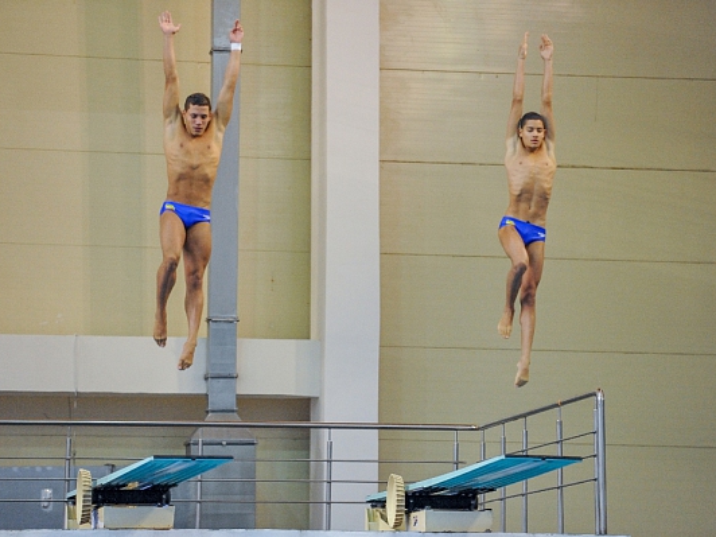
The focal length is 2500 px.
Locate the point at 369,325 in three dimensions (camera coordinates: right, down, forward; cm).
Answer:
(9, 45, 2008)

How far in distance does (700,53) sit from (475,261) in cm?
281

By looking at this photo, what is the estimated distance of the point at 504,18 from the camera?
71.3ft

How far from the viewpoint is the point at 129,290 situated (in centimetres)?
2065

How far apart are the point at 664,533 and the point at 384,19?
16.4ft

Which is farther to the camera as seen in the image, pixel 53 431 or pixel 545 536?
pixel 53 431

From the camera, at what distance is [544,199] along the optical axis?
17.9m

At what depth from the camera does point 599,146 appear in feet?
70.7

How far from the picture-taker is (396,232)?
21093mm

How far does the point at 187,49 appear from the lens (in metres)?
21.2

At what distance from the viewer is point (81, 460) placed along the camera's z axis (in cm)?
2008

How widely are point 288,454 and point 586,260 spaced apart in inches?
120

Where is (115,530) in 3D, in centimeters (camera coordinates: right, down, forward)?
(-135, 145, 1386)

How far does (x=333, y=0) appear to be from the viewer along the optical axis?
67.7 ft

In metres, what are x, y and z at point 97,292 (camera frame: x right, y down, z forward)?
(-2.14, 0.20, 20.58)

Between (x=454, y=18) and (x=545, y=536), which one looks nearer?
(x=545, y=536)

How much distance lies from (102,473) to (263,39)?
412 centimetres

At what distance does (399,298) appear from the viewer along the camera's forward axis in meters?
21.0

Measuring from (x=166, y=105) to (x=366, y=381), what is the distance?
3736mm

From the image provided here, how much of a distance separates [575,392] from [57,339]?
4.41 m

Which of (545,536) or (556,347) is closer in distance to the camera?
(545,536)
